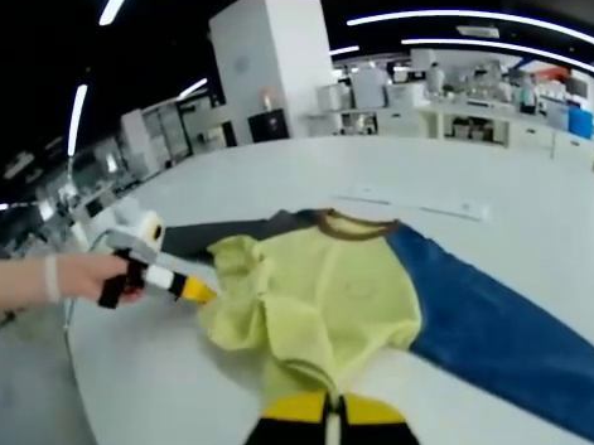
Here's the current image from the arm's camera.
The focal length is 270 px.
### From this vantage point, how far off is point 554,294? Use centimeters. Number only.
18.8

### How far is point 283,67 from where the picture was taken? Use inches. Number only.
102.1

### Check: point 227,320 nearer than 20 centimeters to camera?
No

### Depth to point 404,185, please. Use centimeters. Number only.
52.0

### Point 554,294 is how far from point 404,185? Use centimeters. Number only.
37.1

